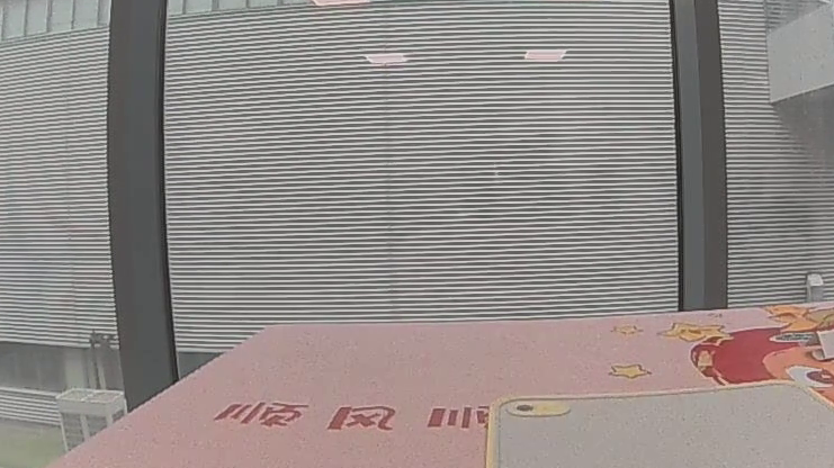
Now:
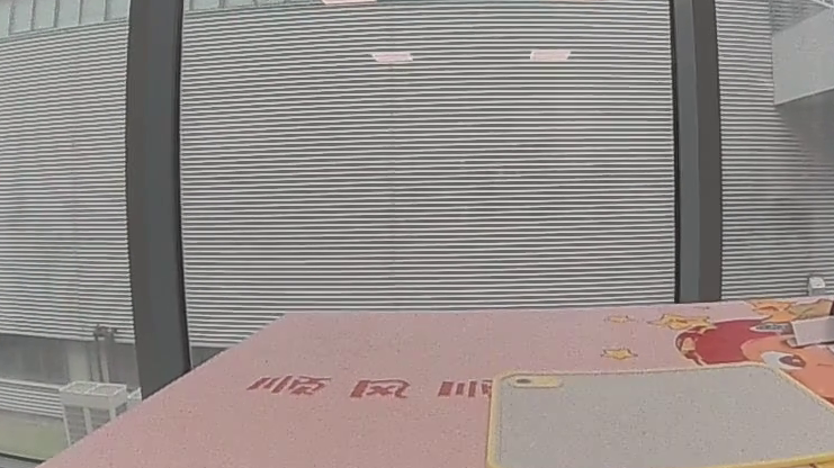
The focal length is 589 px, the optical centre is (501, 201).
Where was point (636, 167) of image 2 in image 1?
[635, 167]
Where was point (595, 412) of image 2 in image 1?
[608, 445]
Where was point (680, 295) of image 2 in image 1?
[684, 298]
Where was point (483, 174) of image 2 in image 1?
[479, 178]
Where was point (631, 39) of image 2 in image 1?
[628, 38]
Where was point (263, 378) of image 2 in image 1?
[234, 406]
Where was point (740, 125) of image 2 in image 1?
[738, 122]
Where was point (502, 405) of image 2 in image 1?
[501, 437]
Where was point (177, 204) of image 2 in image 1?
[163, 212]
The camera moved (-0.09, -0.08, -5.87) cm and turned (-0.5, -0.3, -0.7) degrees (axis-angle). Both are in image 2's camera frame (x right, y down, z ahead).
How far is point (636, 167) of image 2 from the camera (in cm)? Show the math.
In image 1: (635, 167)
Lens distortion: small
Without the rotation = (635, 167) rotated by (0.5, 0.3, 0.7) degrees = (639, 163)
Parallax in y = 163 - 167 = -4 px, too small to triangulate
Depth ≈ 160.9 cm
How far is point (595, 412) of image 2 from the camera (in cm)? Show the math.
In image 1: (608, 445)
Lens distortion: too large to triangulate
Depth ≈ 43.2 cm
